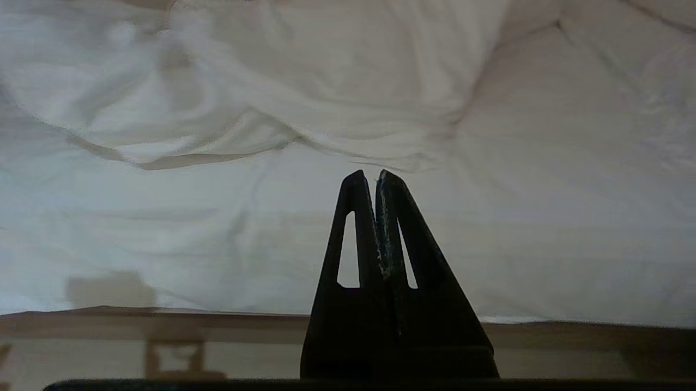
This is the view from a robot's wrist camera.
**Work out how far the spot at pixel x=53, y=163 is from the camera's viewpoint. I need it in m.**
0.525

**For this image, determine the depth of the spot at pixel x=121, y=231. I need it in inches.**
20.2

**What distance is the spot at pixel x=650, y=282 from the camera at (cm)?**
49.9

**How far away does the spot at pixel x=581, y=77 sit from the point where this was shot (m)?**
0.714

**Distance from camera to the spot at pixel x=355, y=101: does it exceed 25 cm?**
Yes.

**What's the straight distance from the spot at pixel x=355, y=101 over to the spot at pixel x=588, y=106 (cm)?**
44.3

